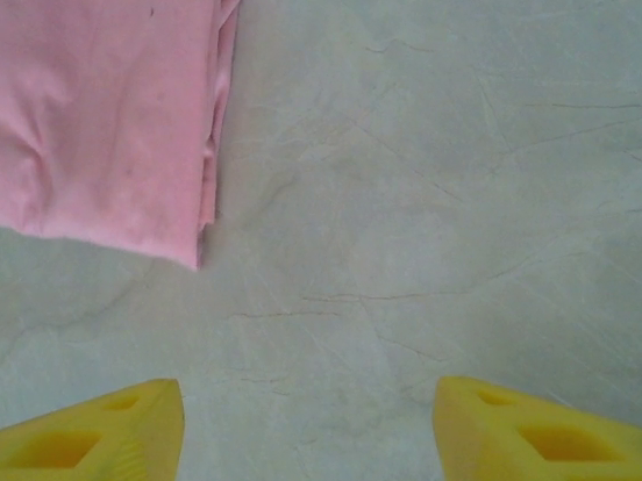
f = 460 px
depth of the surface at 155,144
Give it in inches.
Somewhere near 9.6 in.
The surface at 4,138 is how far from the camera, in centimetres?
24.7 cm from the camera.
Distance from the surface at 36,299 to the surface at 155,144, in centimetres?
roughly 19.4 cm
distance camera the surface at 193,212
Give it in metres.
Around 0.241 m.
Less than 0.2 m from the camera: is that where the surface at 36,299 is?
no
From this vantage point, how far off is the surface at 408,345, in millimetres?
181 mm or so.
